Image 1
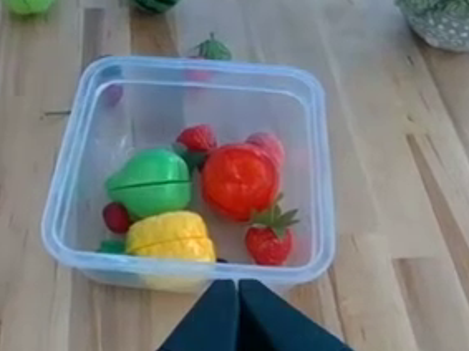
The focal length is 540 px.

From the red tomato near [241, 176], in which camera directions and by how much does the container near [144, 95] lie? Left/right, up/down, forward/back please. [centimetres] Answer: 6.8 centimetres left; 6.3 centimetres up; 3.9 centimetres forward.
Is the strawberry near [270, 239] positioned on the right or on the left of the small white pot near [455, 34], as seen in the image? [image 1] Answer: Left.
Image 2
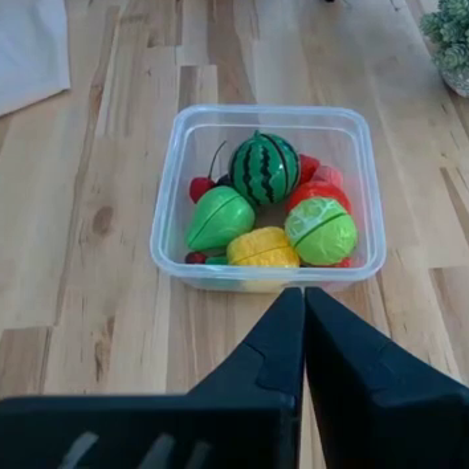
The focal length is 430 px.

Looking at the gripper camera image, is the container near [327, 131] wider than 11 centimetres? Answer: Yes.
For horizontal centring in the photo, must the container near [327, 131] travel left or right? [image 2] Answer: Left.
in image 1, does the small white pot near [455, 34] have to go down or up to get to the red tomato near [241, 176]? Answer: Down.
